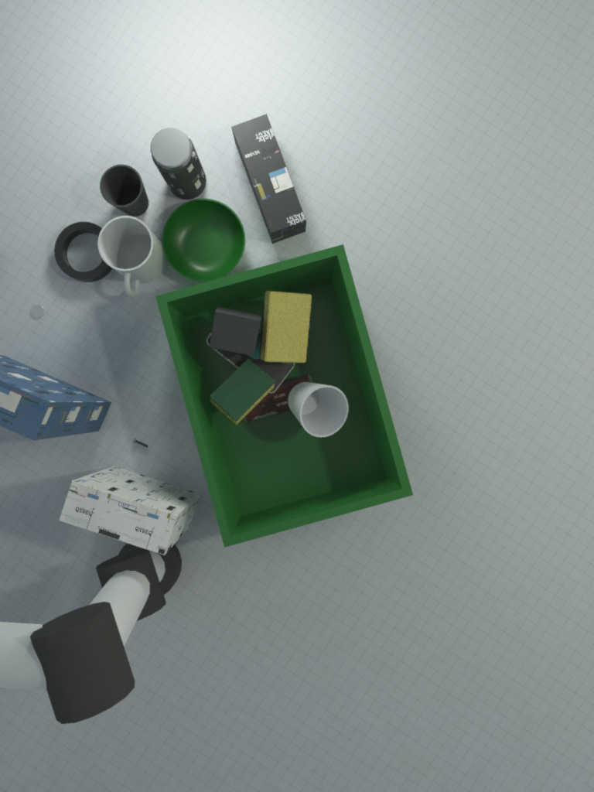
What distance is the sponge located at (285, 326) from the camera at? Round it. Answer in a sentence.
The distance from the camera to the sponge located at (285, 326) is 97 cm.

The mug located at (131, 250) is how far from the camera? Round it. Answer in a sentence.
The mug located at (131, 250) has a depth from the camera of 110 cm.

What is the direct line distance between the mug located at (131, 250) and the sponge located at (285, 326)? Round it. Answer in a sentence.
The mug located at (131, 250) and the sponge located at (285, 326) are 35 cm apart.

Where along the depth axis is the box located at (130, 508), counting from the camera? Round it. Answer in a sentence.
The box located at (130, 508) has a depth from the camera of 89 cm.

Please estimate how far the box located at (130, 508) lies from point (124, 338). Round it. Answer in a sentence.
The distance separating the box located at (130, 508) and point (124, 338) is roughly 35 cm.

